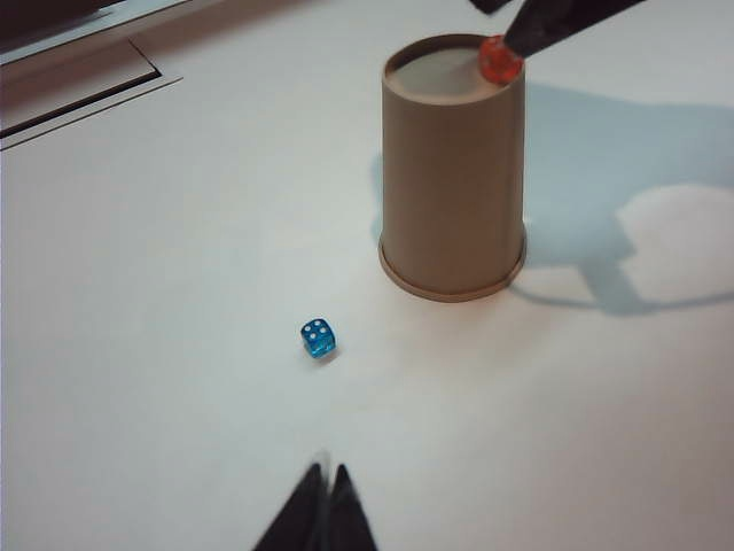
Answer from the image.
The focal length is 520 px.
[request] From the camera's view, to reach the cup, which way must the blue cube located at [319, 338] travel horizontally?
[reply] right
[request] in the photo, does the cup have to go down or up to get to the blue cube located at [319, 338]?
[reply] down
